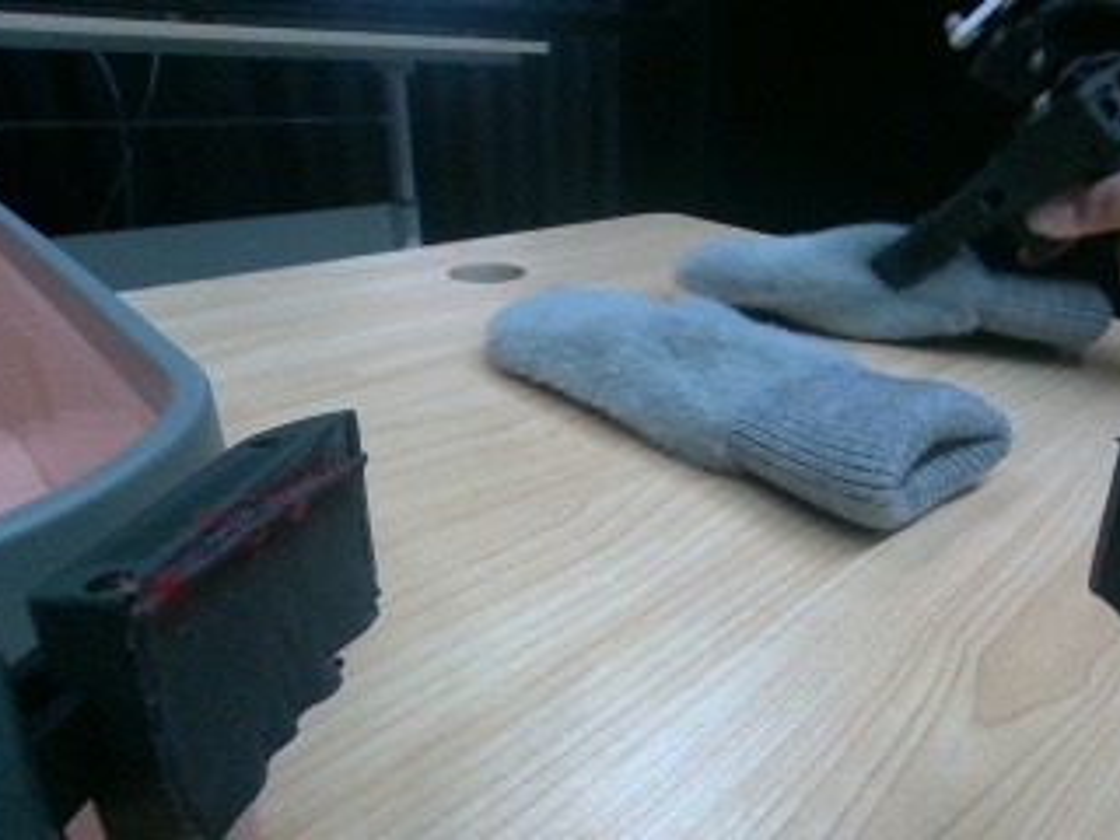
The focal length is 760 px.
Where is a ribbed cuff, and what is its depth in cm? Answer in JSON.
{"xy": [869, 442], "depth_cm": 22.7}
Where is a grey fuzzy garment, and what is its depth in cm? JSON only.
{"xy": [736, 393], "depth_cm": 27.3}
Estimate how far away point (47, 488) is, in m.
0.235
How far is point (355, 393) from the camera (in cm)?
32.1
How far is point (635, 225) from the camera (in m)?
0.662
